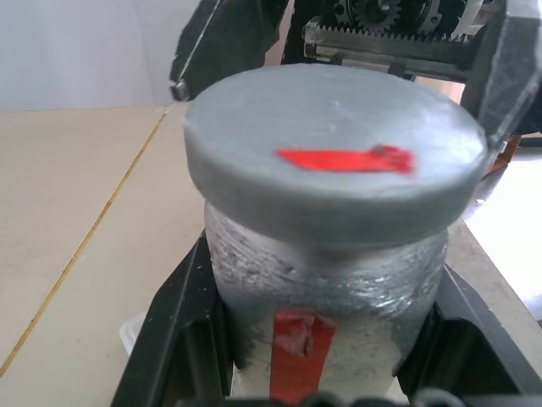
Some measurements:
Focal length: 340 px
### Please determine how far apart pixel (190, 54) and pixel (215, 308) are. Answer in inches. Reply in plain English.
The real-world distance between pixel (190, 54) and pixel (215, 308) is approximately 2 in.

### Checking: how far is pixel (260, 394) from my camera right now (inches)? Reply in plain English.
The camera sees pixel (260, 394) at a depth of 3 in.

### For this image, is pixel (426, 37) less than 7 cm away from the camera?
No

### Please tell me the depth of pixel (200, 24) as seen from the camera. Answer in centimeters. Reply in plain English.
From where the picture was taken, pixel (200, 24) is about 7 cm away.

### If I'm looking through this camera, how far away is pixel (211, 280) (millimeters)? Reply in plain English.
The range from the camera to pixel (211, 280) is 66 mm.

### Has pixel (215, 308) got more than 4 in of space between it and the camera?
No

